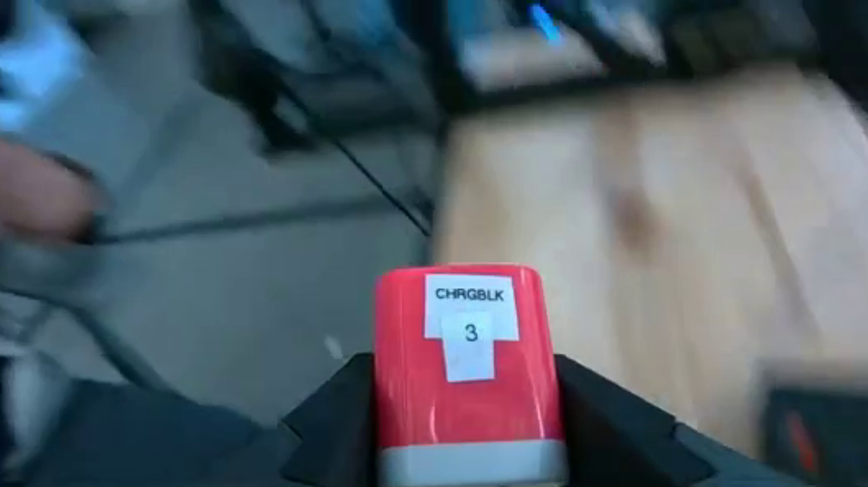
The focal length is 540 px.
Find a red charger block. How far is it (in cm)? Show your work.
Location: (470, 423)
Endpoints: (377, 383), (555, 374)
Size in the image = sqrt((555 - 377)^2 + (383 - 374)^2) = 178 px
True size ≈ 3.1 cm
Depth = focal length * true size / size in the image = 540 * 3.1 / 178 = 9.4 cm
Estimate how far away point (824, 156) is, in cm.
46.1
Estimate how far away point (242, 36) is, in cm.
60.9
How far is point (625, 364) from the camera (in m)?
0.395
